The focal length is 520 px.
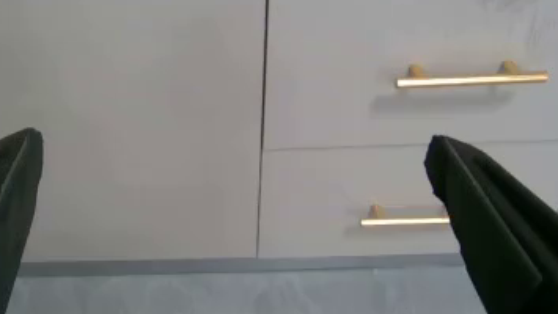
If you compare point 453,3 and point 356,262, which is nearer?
point 453,3

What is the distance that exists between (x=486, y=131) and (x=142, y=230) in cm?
50.4

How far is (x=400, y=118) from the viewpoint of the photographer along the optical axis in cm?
68.9

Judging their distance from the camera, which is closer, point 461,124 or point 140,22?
point 140,22

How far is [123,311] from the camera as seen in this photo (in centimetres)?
75.1

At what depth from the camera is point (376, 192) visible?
79.4 centimetres

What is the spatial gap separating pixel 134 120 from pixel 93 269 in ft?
1.044

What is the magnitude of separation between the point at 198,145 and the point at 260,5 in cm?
21.2

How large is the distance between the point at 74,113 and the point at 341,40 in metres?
0.322

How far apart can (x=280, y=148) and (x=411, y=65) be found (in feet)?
0.634

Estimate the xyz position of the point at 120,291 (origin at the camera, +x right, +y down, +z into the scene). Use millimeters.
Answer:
(-248, 210, 776)

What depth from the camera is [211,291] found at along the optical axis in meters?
0.786

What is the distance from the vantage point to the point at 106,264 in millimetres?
809

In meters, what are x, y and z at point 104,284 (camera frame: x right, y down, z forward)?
(-0.275, 0.202, 0.781)

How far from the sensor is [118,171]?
2.231ft

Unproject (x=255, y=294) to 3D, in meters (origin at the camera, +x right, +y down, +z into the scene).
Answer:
(-0.038, 0.209, 0.786)

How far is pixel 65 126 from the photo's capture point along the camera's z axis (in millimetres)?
605

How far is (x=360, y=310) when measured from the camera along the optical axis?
79.3cm

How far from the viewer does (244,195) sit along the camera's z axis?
0.761 metres

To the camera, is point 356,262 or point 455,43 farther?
point 356,262

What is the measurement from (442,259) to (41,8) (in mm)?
698
